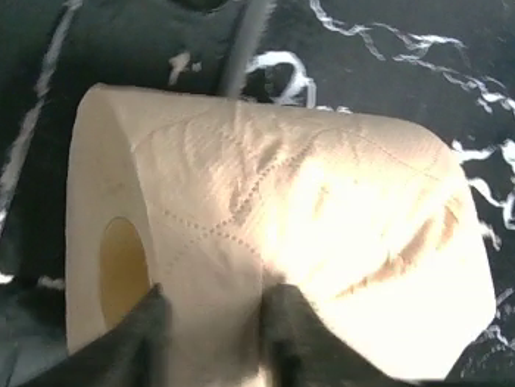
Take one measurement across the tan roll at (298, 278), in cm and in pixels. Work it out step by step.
Actual span ≈ 13.4 cm
Edge pixels: (66, 278), (489, 278)
Apparent span = 489 − 66 = 423 px
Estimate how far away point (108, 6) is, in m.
0.19
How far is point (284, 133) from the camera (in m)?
0.15
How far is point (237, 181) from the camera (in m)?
0.14
